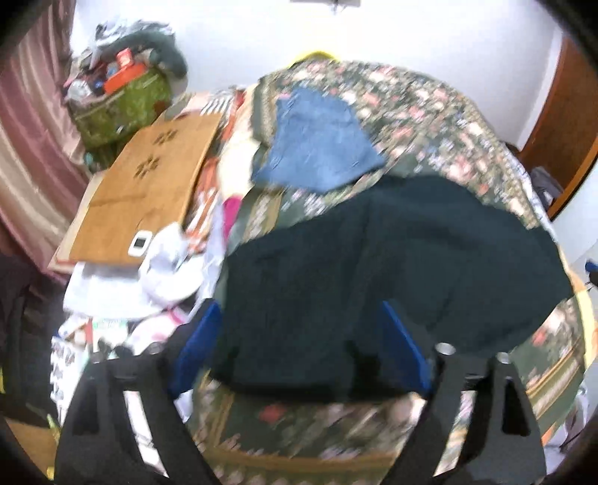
Of the spot at (436, 270) and the spot at (456, 159), which is a longer way from the camera? Tell me briefly.
Farther: the spot at (456, 159)
If I drew a straight line from the spot at (456, 159) to the spot at (126, 237), how long would it be? Tell me briefly.
Approximately 64.7 cm.
Find the depth of the spot at (224, 388). Answer in a sentence.
The camera is 16.8 cm from the spot at (224, 388).
What's the camera depth reading for the spot at (488, 329)? Tell me briefly.
Around 12.9 cm.
